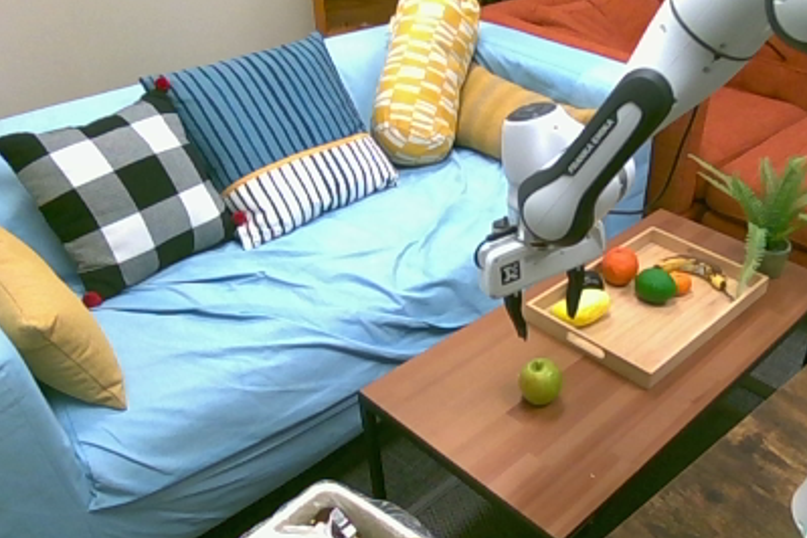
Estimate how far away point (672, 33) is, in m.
0.82
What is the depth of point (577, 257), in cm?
118.0
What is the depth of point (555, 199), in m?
0.94
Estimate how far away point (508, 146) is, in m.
1.04
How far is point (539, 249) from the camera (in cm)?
113.8
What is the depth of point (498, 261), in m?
1.11
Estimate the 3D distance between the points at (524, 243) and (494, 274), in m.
0.06
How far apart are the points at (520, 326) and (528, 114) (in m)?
0.32
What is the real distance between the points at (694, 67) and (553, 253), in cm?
38.9
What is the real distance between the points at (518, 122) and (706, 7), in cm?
30.4
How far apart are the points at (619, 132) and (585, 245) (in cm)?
32.6
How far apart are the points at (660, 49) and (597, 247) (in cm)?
40.2
